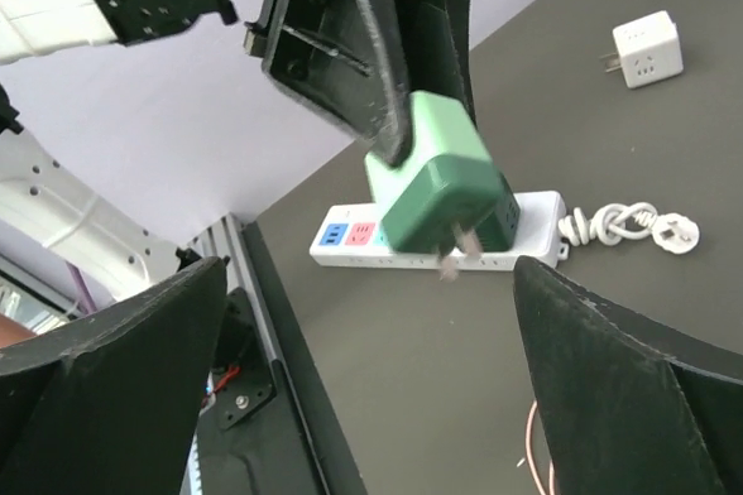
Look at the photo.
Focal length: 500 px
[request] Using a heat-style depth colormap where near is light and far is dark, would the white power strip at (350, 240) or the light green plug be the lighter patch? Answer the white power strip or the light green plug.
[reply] The light green plug
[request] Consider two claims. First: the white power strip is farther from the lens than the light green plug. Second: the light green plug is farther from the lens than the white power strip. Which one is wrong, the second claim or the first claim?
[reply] The second claim
